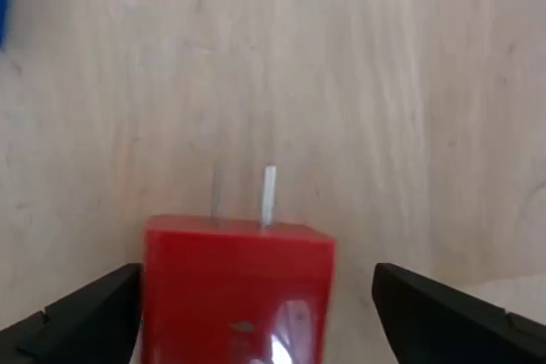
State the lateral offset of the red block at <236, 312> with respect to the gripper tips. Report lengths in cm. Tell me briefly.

For the red block at <236, 312>: 0.7 cm left.

